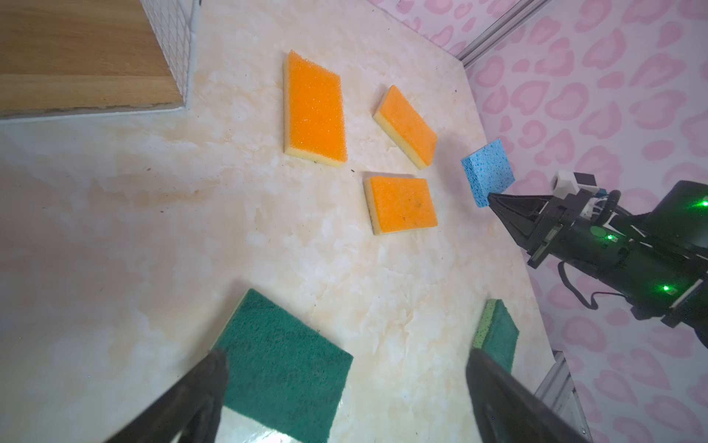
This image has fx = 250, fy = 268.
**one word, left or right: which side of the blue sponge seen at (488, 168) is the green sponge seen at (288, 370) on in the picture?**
left

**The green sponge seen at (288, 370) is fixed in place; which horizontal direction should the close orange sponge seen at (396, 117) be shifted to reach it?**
left

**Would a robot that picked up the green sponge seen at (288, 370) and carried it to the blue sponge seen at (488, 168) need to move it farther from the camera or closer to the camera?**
farther

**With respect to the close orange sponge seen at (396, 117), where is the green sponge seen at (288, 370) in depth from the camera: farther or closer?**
closer

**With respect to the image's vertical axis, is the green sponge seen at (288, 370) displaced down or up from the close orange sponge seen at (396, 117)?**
down

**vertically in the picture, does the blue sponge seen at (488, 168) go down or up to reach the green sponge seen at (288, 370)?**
down

